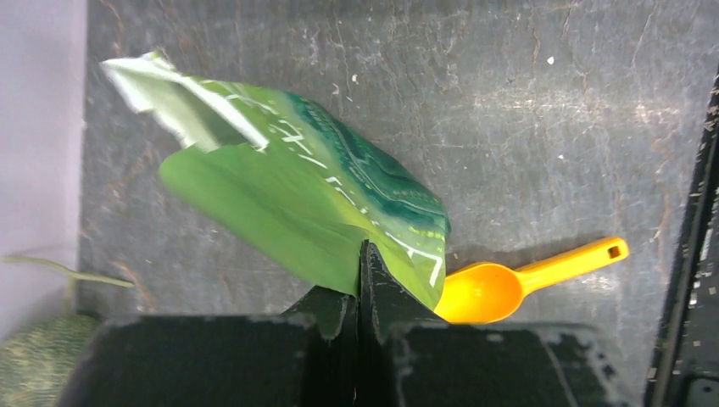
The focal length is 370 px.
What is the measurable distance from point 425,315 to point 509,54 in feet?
1.23

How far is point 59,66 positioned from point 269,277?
365 millimetres

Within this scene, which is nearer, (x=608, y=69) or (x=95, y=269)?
(x=608, y=69)

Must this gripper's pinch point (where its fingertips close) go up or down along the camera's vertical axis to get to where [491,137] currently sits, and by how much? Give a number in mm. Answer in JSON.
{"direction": "up", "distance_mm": 89}

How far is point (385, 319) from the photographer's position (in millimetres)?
76

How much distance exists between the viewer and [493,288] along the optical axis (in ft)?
1.23

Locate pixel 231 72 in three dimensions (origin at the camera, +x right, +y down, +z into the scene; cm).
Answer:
(-15.7, -15.5, 42.9)

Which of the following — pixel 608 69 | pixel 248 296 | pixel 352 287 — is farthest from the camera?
pixel 248 296

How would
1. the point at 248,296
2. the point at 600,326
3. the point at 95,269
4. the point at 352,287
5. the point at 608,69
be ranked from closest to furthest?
the point at 352,287 → the point at 608,69 → the point at 600,326 → the point at 248,296 → the point at 95,269

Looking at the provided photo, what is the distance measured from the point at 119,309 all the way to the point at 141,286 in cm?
5.0

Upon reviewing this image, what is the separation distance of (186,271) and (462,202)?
0.35 m

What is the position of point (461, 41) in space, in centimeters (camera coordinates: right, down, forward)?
(10.1, -17.2, 38.4)

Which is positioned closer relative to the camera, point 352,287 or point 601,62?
point 352,287

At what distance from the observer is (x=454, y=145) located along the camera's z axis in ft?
1.29

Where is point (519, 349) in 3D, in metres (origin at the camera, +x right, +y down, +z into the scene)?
(0.013, 0.013, 0.032)

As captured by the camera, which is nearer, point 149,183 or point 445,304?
point 445,304

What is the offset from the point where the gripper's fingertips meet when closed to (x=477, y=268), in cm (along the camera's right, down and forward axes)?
(11.3, 4.5, 21.4)

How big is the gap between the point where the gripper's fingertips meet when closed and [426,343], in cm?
11.7

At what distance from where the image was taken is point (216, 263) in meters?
0.46

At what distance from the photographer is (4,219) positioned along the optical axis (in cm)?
41.3

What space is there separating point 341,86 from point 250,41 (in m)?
0.12

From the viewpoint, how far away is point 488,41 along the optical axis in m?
0.38

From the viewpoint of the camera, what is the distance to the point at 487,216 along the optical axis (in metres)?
0.40

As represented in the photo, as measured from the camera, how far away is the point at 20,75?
0.41 m

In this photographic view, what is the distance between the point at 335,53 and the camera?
407 millimetres

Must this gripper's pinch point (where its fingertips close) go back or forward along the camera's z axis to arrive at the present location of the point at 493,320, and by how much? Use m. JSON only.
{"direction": "forward", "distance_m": 0.220}
